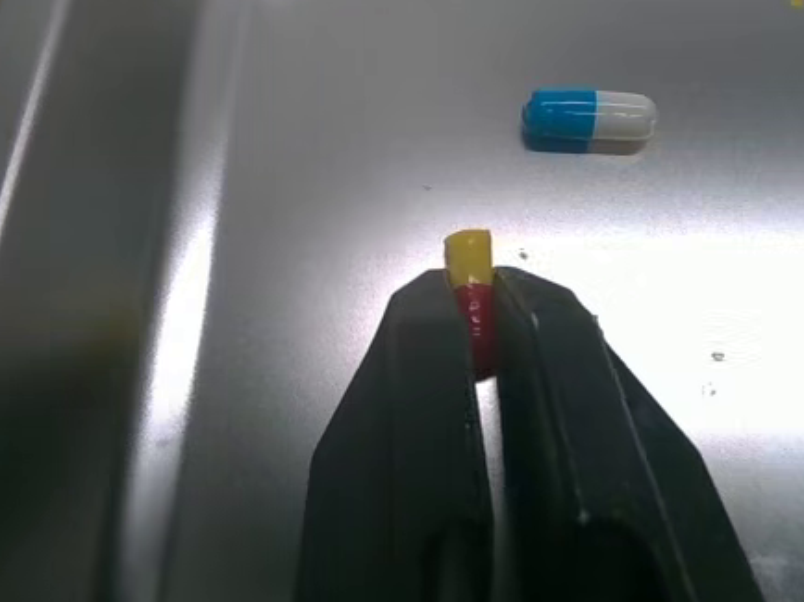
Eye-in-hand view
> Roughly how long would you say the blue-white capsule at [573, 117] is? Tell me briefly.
Roughly 19 mm at its longest.
